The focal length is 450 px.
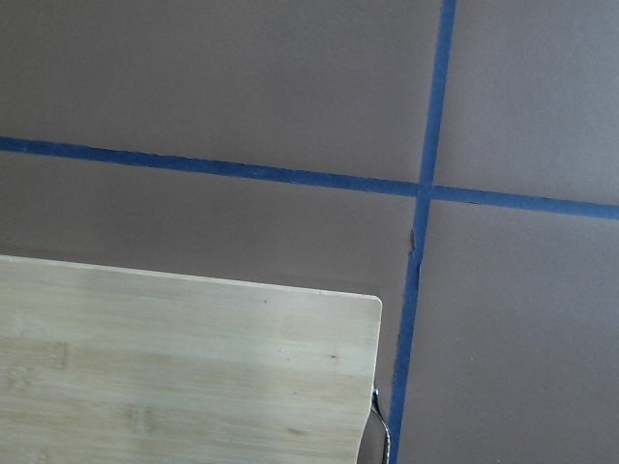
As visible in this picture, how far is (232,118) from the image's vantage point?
32.2cm

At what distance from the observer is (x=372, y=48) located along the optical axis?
0.322 metres

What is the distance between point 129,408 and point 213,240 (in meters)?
0.130

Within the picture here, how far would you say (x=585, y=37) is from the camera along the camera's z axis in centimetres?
32.5

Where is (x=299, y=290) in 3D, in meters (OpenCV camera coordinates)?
(-0.008, 0.042, 0.316)

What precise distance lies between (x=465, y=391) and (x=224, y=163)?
0.243m

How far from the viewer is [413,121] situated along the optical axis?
12.77 inches

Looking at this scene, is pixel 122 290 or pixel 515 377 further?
pixel 515 377

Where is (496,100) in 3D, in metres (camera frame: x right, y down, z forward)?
(0.135, -0.095, 0.325)

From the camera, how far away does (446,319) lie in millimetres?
329

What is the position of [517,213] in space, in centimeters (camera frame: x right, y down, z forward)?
(15.2, -1.3, 32.8)

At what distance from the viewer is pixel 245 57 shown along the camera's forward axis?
0.321 metres

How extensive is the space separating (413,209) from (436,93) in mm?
86

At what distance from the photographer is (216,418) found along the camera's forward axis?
0.313 meters

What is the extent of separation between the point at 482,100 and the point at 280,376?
24.6 cm

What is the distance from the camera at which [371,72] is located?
323mm

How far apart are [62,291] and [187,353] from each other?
9.6 cm

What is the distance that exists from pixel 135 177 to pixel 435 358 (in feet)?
0.836

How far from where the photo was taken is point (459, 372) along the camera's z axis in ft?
1.083
